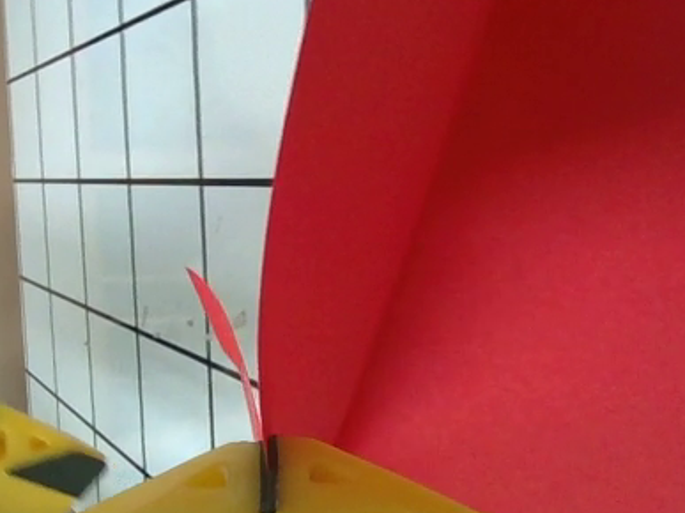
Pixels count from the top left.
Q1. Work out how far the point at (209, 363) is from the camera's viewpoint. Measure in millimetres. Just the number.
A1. 384

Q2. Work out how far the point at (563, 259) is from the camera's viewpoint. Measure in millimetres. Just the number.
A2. 195

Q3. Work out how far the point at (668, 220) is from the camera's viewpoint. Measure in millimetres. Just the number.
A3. 177

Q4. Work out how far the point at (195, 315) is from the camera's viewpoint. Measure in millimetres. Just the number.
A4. 390

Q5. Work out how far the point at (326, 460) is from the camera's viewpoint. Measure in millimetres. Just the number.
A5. 84

